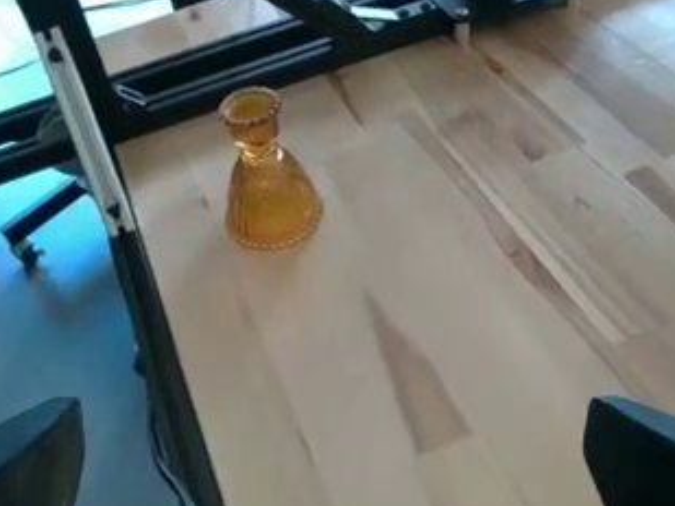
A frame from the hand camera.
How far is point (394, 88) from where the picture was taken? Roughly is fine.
59 centimetres.
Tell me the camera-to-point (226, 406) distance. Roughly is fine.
40 centimetres.
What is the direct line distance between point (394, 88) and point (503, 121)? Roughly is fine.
10 centimetres.
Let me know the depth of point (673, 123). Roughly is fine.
52 centimetres.
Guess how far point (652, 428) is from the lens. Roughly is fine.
9 centimetres.
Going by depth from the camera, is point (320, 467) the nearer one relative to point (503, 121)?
Yes.
